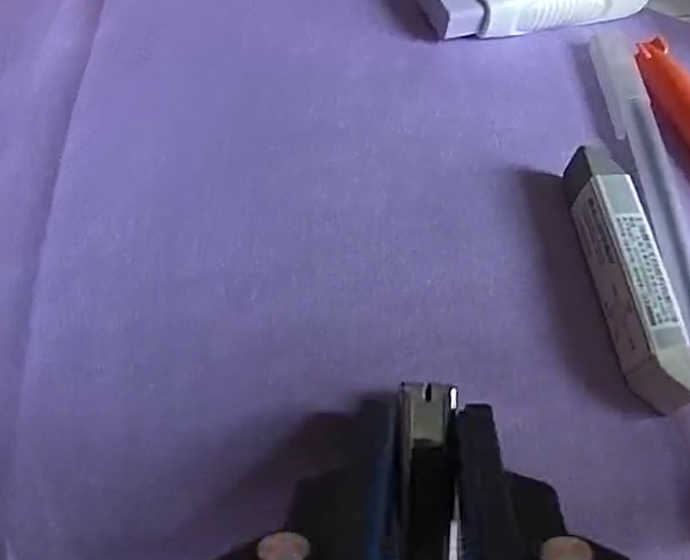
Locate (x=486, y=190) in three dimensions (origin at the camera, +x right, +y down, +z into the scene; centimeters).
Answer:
(3.4, -2.2, 15.7)

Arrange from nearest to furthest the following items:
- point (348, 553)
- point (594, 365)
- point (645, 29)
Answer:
point (348, 553) → point (594, 365) → point (645, 29)

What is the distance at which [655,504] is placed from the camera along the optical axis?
0.123 m

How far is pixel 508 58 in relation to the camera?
0.585 feet

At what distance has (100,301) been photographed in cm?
13.7

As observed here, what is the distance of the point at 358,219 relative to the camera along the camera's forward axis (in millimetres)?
151

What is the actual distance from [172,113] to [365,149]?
0.166 ft

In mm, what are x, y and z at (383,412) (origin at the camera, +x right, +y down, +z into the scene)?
(7, 24, 118)

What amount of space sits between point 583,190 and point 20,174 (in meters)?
0.138

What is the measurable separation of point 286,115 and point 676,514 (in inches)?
5.20

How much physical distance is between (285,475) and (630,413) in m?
0.075

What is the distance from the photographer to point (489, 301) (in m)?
0.143

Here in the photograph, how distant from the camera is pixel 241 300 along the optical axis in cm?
14.0

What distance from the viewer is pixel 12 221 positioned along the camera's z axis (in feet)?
0.475

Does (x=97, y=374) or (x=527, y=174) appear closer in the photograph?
(x=97, y=374)

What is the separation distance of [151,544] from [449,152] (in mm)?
114

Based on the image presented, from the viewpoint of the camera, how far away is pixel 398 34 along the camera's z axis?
0.587 ft

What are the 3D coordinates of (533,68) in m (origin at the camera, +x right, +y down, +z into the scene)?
(0.053, -0.061, 0.177)

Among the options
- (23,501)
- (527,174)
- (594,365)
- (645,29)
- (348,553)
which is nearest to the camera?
(348,553)

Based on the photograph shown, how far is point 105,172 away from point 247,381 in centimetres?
6.3

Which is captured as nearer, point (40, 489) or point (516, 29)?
point (40, 489)

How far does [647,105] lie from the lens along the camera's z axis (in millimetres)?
166

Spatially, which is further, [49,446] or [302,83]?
[302,83]
